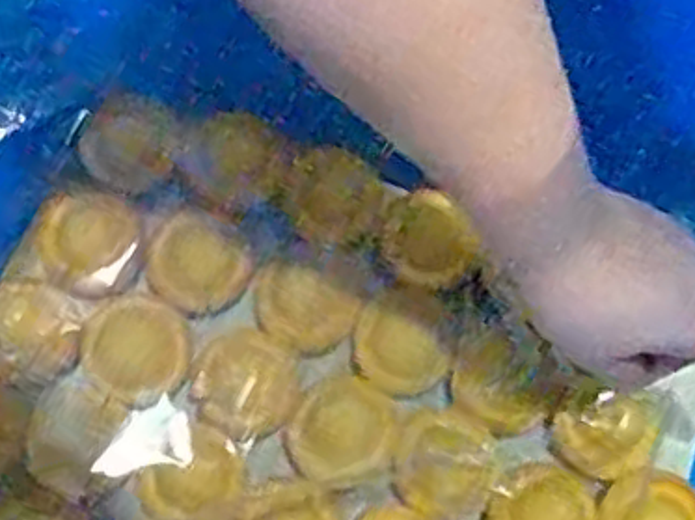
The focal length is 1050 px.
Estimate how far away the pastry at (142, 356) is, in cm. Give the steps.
Edges: (78, 349), (192, 349)
Actual size ≈ 6.8 cm
Size in the image = 192 - 78 = 114 px
Depth = focal length · actual size / size in the image = 1050 · 6.8 / 114 = 62.6 cm
